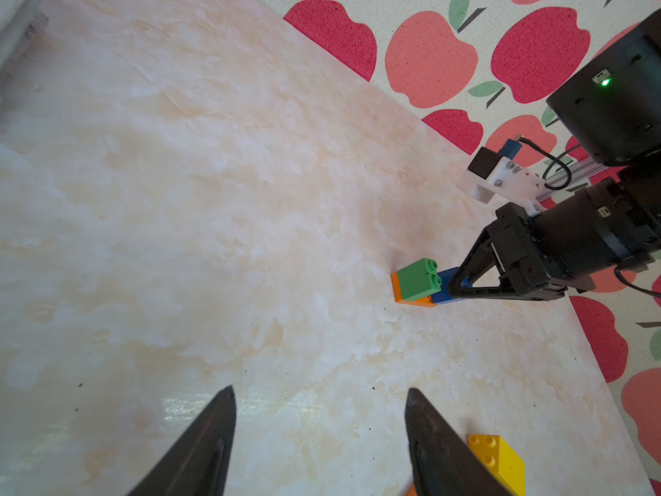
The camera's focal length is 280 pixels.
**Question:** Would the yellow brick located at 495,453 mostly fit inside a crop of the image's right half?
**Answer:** Yes

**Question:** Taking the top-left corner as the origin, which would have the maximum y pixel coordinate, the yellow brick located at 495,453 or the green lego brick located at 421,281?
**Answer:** The yellow brick

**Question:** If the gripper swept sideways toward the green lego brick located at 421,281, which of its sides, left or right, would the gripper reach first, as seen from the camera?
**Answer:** Left

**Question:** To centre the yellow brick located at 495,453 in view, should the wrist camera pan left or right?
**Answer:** Right

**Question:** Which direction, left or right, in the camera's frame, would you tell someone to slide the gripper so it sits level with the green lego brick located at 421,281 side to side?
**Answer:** Right

